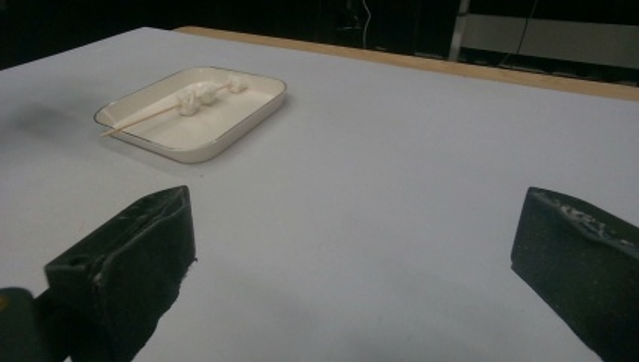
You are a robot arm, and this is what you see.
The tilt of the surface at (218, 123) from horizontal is 0°.
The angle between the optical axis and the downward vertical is 50°.
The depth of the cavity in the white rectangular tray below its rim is 1.6 cm.
